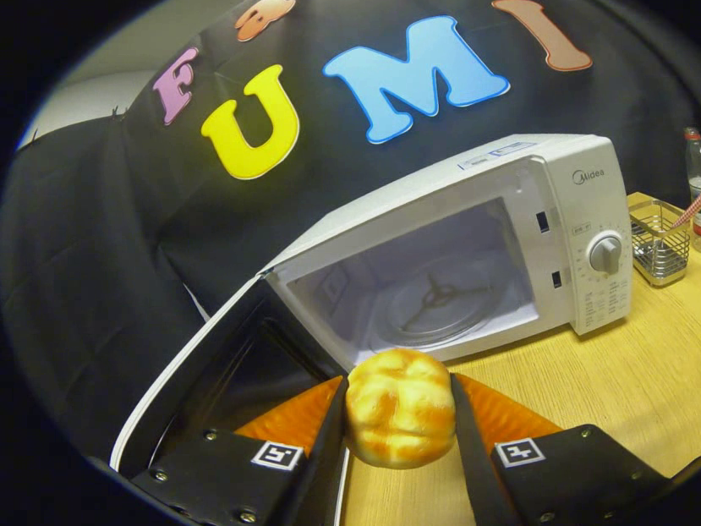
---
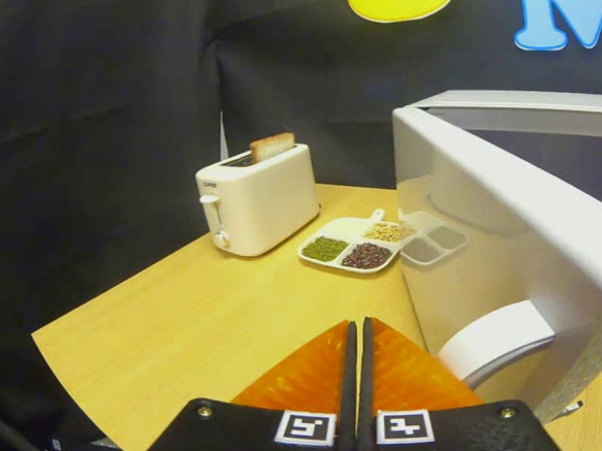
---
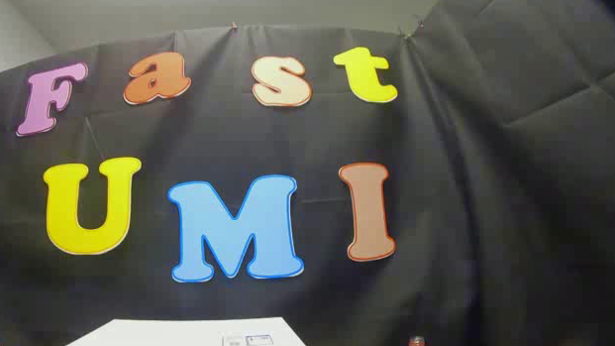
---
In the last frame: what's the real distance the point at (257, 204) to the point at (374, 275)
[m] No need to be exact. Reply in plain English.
The direct distance between the point at (257, 204) and the point at (374, 275) works out to 0.38 m.

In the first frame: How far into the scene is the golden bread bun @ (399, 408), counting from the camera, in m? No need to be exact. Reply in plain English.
Measured from the camera, the golden bread bun @ (399, 408) is 0.11 m away.

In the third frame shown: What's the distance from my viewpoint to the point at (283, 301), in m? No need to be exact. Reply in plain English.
The point at (283, 301) appears at a camera distance of 0.77 m.

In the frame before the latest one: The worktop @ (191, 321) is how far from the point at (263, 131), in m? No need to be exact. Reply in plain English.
The direct distance between the point at (263, 131) and the worktop @ (191, 321) works out to 0.65 m.

